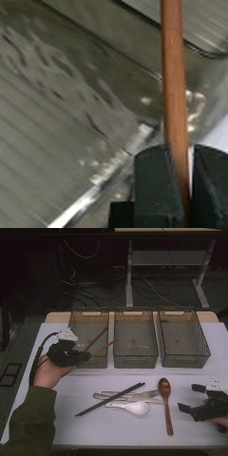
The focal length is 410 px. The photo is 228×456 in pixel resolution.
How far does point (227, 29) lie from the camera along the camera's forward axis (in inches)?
11.67

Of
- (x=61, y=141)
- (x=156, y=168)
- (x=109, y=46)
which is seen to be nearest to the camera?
(x=156, y=168)

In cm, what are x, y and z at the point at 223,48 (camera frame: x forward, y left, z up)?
(28.5, -7.6, 4.5)

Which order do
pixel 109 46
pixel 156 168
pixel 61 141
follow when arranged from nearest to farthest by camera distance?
pixel 156 168 < pixel 109 46 < pixel 61 141

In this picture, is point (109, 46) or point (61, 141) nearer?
point (109, 46)

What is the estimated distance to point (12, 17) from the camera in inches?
8.86

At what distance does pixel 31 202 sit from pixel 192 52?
0.113 metres

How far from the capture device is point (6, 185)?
22.2cm

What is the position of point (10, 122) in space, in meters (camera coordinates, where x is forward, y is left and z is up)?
(0.246, 0.060, -0.006)

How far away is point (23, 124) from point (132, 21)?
0.303ft

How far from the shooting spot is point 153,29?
0.188m

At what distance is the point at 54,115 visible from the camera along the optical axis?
24.9cm

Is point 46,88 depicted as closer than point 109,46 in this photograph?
No

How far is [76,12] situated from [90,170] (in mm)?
85

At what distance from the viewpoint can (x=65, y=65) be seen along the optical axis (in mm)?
217

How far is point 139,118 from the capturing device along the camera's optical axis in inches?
7.93

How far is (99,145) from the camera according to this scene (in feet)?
0.777

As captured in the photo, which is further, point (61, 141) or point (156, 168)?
point (61, 141)

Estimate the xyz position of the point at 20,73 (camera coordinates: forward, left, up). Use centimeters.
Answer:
(26.3, 5.8, 2.5)

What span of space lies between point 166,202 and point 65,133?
16.8cm

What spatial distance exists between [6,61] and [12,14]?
49mm

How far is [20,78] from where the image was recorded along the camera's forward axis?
264mm

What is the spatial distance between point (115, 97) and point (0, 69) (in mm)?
98
